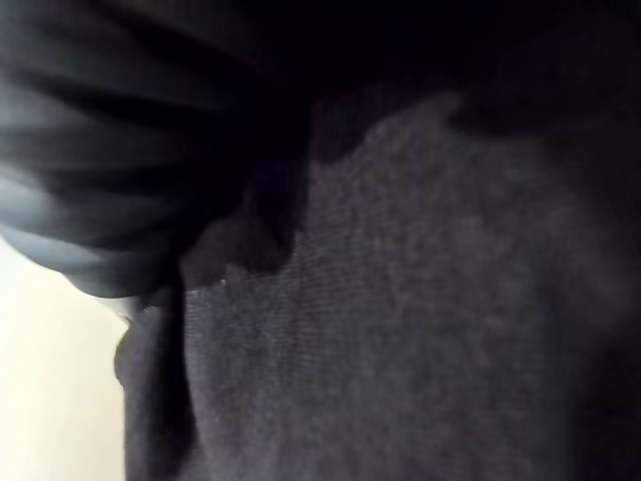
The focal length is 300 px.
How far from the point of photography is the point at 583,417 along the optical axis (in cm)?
4.4

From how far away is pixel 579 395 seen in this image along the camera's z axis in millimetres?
45

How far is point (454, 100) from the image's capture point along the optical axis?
50mm

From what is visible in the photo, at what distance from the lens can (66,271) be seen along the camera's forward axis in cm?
6.5

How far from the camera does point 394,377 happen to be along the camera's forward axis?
0.058 metres

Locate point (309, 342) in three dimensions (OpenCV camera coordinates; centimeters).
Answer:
(0.0, 2.0, 6.6)

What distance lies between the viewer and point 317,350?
0.065 meters

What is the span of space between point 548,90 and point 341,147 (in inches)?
1.35

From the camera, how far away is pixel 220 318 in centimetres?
7.2

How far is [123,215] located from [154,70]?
27mm

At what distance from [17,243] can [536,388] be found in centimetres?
10.0

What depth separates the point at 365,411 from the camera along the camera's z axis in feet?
0.195

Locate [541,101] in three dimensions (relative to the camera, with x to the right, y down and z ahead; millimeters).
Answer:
(37, -24, 48)

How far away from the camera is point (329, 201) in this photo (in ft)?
0.195

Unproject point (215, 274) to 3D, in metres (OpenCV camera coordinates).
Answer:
(-0.022, 0.005, 0.069)

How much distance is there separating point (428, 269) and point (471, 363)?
17mm

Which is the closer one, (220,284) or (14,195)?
(14,195)
